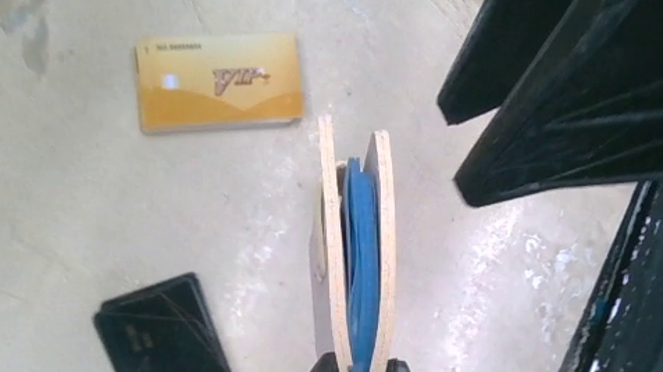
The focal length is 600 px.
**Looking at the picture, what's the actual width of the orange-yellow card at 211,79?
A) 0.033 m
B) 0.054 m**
B

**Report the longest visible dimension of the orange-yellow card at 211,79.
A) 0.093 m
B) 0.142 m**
A

